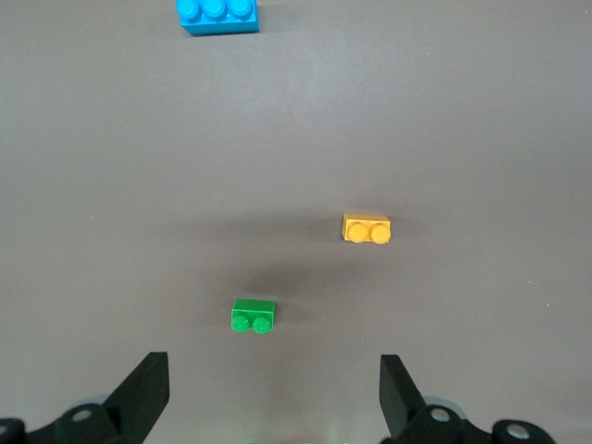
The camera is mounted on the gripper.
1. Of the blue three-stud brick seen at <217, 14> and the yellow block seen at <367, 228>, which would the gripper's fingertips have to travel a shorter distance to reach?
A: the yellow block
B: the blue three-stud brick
A
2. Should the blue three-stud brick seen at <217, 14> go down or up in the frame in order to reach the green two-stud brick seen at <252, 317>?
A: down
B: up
A
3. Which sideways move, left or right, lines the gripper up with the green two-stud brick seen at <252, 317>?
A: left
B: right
A
